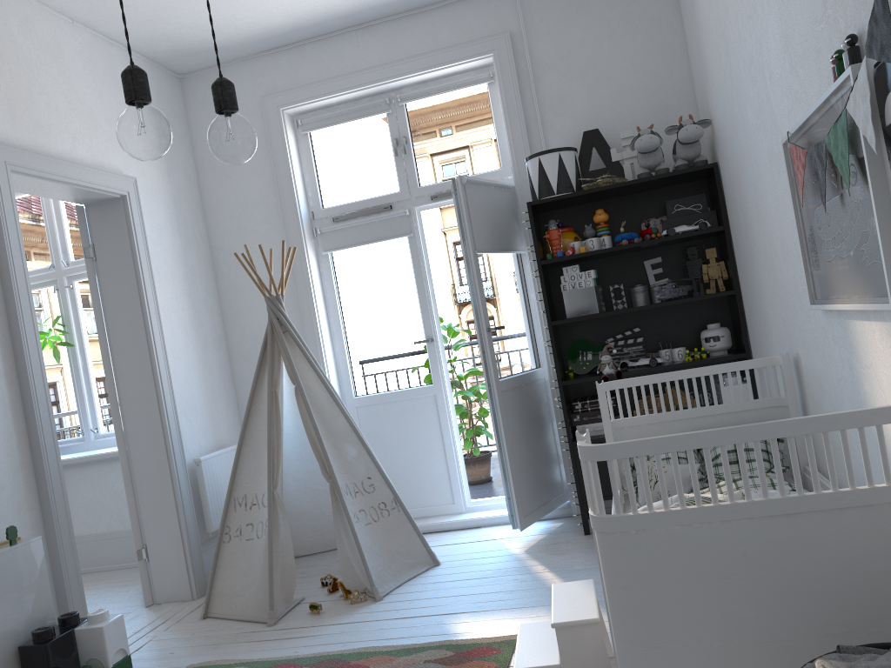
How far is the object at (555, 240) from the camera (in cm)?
389.4
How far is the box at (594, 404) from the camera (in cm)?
397.3
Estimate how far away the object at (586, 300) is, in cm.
388.8
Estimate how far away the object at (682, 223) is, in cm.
397.1
